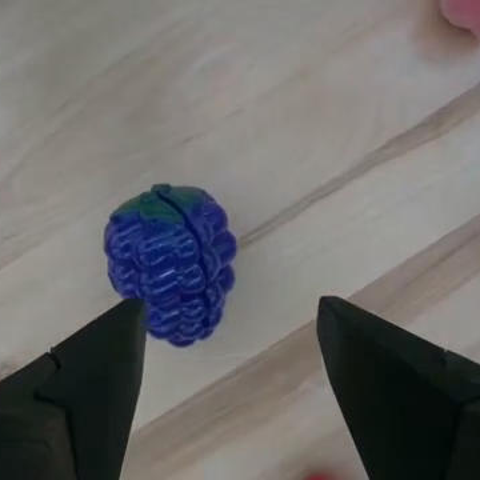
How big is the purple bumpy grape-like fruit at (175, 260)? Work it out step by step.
Actual size ≈ 5.7 cm
Endpoints: (139, 196), (214, 328)
Apparent size = √((214 - 139)² + (328 - 196)²) = 152 px
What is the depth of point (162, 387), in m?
0.191
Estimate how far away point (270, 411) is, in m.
0.191
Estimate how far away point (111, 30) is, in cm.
18.6
